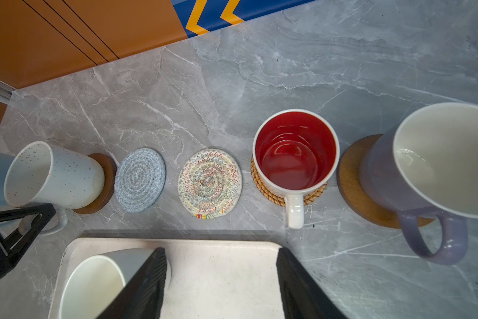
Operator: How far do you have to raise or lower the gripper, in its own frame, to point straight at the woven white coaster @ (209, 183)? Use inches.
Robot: down: 3.1 inches
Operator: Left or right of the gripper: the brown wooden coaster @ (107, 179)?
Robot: left
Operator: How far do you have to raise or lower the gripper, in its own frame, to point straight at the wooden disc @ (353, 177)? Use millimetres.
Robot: down: 40 millimetres
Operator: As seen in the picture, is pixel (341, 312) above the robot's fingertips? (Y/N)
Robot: N
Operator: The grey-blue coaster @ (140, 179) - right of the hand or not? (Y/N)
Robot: N
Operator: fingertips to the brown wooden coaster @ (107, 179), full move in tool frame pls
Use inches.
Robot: left: 8.4 inches, down: 4.0 inches and forward: 8.6 inches
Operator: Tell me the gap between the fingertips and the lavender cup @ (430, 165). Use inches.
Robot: ~10.3 inches
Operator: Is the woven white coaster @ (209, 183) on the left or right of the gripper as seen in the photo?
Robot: left
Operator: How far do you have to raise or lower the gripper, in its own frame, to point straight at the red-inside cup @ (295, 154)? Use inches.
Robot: down: 1.1 inches
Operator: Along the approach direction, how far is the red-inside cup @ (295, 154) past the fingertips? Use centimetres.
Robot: ~16.8 centimetres
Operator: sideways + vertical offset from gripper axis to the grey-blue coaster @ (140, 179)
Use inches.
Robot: left: 5.7 inches and down: 3.7 inches
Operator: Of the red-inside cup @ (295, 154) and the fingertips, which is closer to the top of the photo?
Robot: the red-inside cup @ (295, 154)
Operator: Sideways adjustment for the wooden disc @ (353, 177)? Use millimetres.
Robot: right: 168 millimetres
